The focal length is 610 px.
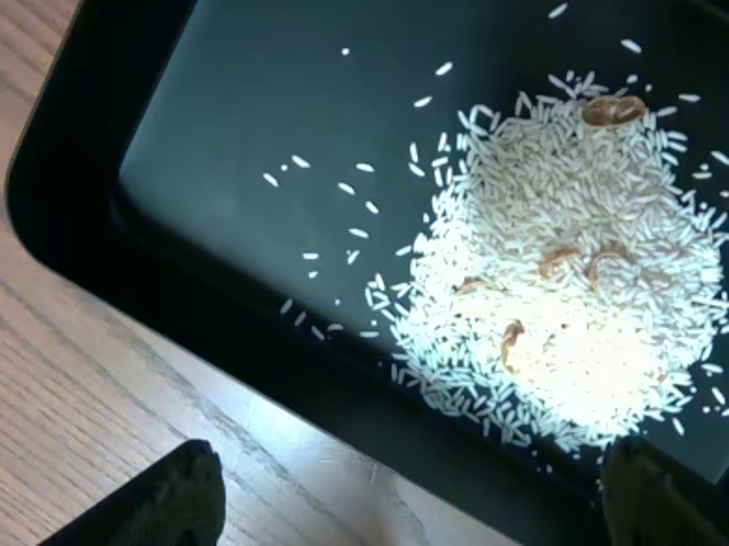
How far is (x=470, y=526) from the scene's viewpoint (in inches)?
9.24

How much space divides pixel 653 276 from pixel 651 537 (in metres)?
0.143

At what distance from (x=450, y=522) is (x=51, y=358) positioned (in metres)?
0.171

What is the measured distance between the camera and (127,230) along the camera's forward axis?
23.3 cm

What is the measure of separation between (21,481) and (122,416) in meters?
0.056

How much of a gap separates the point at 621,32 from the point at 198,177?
6.14 inches

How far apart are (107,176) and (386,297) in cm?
11.2

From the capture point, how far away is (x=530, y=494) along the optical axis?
210 millimetres

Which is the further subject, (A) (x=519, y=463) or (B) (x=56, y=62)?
(A) (x=519, y=463)

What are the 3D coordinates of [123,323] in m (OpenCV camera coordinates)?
(-0.093, 0.019, 0.243)

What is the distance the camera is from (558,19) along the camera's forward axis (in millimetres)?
195

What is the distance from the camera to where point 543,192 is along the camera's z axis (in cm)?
20.1

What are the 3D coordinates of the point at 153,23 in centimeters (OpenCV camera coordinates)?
(-7.1, -8.4, 20.6)

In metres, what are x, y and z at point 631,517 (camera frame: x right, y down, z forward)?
(0.035, 0.032, 0.078)

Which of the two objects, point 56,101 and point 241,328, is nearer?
point 56,101

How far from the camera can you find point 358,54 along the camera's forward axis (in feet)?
0.684

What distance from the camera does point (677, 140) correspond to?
0.640ft

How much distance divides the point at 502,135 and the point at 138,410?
0.176 m

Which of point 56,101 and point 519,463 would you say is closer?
point 56,101

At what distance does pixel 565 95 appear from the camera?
19.9cm

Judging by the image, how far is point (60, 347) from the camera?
0.249 meters
